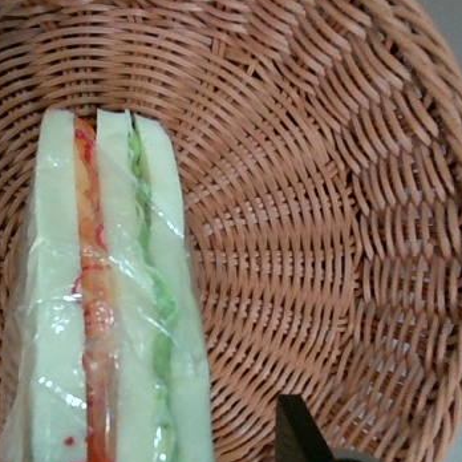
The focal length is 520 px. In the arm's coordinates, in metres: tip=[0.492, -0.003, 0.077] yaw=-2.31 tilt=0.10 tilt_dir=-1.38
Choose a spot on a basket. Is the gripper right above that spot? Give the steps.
Basket: pixel (312, 101)
Going straight down, the gripper lands at: (164, 395)
Gap right in the image ≈ 0.065 m
Gap up in the image ≈ 0.101 m
Image right, in the arm's axes = (cos(yaw), sin(yaw)) = (cos(-2.31), sin(-2.31)) = (-0.674, -0.739)
Image up, in the arm's axes = (-sin(yaw), cos(yaw)) = (0.739, -0.674)
Move = gap right * image right + gap up * image up = 0.065 * (-0.674, -0.739) + 0.101 * (0.739, -0.674) = (0.031, -0.116) m
Goal = tip + move = (0.492, -0.003) + (0.031, -0.116) = (0.523, -0.119) m
Distance to move = sqrt(0.031^2 + (-0.116)^2) = 0.120 m
Lined up (within 0.02 m)? 0.120 >= 0.02, so no
